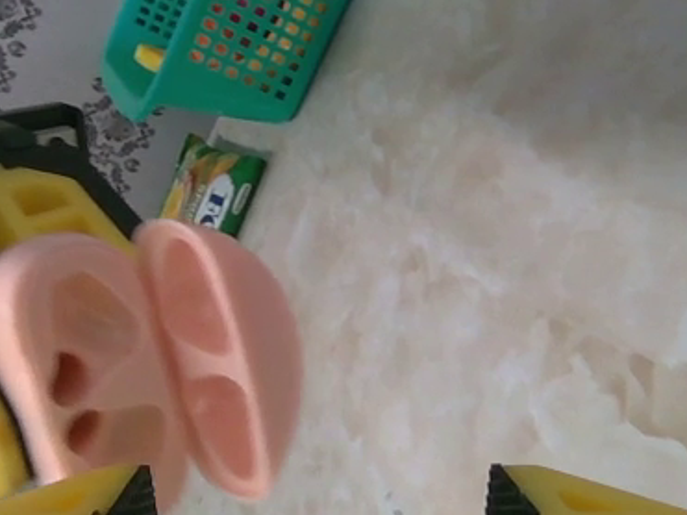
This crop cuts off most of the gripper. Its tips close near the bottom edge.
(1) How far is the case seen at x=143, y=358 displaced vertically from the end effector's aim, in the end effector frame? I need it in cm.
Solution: up 0.5
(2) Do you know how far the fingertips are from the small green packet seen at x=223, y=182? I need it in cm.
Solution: 44.4
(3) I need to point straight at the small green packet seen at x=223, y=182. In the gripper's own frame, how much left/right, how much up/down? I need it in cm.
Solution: left 6.8 and down 12.8
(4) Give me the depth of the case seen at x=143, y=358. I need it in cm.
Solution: 11.3
